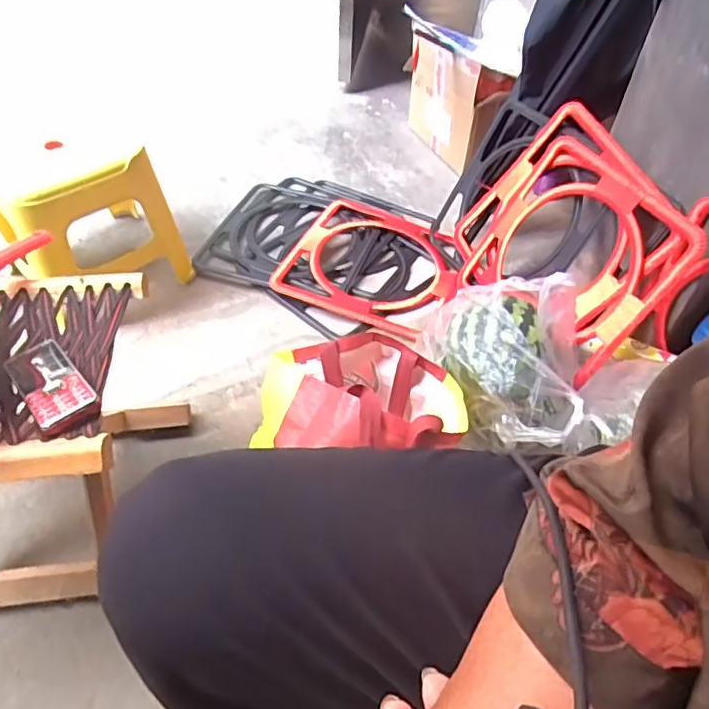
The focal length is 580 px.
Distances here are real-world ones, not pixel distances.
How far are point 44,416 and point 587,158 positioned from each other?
0.84 m

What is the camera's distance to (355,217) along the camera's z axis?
1244 mm

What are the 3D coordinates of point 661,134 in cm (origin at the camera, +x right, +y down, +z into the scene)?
(43.7, -31.3, 79.9)

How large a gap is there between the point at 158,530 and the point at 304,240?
0.95 m

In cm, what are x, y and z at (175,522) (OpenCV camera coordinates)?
(-9.1, 8.5, 29.8)

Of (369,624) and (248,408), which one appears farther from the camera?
(248,408)

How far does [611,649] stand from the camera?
0.726ft

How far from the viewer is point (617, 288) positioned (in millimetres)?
882

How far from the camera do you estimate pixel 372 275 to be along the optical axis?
1129 mm

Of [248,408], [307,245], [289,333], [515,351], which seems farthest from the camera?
[307,245]

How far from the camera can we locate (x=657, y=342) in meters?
0.97

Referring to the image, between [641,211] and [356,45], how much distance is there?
1436 mm

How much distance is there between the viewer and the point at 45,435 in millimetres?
543

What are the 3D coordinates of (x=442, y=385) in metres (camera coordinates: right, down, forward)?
(0.124, 0.043, 0.805)

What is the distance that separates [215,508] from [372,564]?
0.09 m

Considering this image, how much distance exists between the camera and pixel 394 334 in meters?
1.05

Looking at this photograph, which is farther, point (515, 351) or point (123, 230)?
point (123, 230)

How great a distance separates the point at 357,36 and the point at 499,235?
4.034 feet

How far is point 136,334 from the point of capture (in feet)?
3.42

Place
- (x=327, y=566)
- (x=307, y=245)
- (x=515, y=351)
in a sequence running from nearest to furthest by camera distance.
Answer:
1. (x=327, y=566)
2. (x=515, y=351)
3. (x=307, y=245)

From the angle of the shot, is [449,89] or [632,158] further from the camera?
[449,89]

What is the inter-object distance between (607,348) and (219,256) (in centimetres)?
76.8

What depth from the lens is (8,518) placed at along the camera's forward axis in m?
0.82
